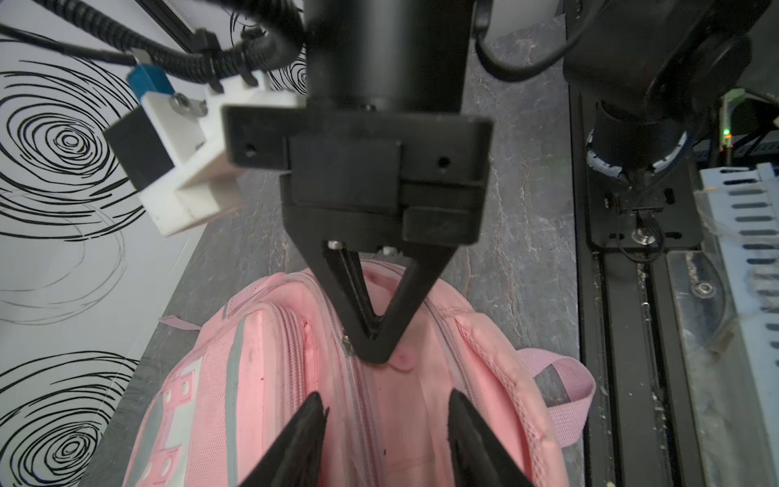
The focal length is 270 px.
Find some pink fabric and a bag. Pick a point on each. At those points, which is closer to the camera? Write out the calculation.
Pink fabric: pixel (569, 414), depth ≈ 20.1 cm
Bag: pixel (272, 352), depth ≈ 14.7 cm
Comparison: 14.7 < 20.1
Answer: bag
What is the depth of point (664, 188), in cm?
23.3
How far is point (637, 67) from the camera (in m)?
0.160
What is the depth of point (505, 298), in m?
0.268
